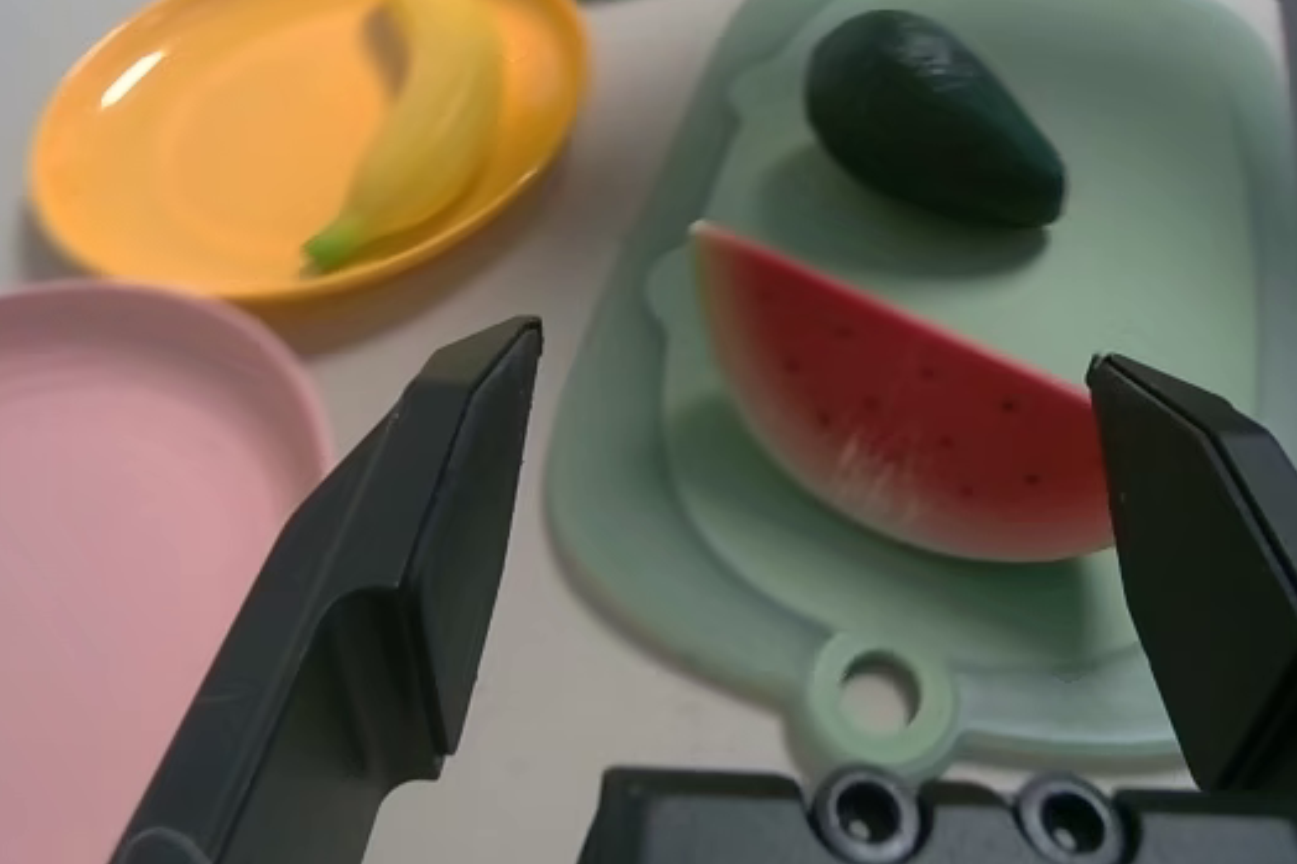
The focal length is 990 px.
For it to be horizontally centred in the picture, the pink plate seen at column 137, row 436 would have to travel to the right.
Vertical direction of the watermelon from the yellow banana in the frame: down
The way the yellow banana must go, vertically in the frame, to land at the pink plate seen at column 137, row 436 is down.
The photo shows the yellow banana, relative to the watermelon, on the left.
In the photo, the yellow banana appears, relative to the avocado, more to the left.
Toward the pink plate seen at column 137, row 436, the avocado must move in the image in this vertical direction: down.
